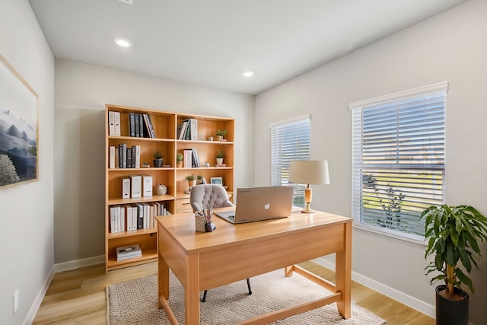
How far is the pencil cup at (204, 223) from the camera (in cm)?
162.8
